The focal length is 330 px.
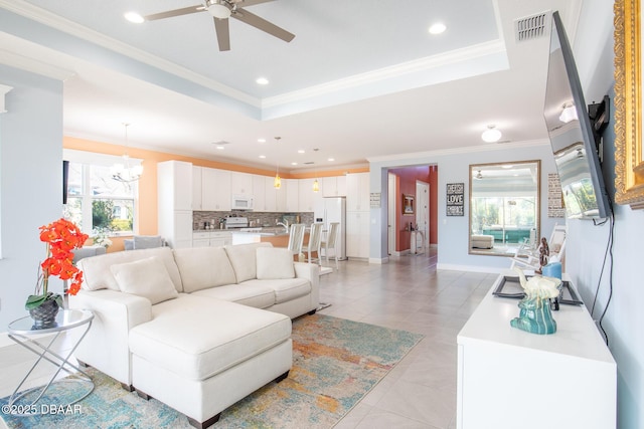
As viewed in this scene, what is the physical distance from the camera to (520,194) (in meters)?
6.36

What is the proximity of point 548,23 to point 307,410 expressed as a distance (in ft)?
10.2

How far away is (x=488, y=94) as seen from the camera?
377 centimetres

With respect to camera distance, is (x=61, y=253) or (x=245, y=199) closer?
(x=61, y=253)

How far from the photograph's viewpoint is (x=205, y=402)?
5.91 feet

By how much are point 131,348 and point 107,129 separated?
455cm

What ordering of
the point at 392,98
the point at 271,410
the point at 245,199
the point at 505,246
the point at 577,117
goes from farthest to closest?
the point at 245,199, the point at 505,246, the point at 392,98, the point at 271,410, the point at 577,117

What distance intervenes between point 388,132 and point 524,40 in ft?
9.37

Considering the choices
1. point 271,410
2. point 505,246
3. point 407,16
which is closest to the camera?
point 271,410

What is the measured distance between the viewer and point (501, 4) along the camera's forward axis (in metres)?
2.26

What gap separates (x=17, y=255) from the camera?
9.59 feet

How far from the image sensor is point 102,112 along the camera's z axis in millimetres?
4449

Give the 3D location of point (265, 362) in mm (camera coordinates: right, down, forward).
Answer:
(-369, 961, 2168)

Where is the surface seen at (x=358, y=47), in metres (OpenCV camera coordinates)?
(0.35, -1.61, 3.22)

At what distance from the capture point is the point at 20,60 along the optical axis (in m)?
2.86

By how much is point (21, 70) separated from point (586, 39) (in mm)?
4281

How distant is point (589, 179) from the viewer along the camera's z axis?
50.4 inches

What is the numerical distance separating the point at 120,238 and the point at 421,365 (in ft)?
19.2

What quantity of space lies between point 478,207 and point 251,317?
5.83 meters

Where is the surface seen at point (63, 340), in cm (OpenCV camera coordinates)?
(-233, 113, 301)

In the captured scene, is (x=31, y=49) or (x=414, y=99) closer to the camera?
(x=31, y=49)

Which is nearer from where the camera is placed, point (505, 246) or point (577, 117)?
point (577, 117)

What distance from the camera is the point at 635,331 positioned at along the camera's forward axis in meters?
1.01
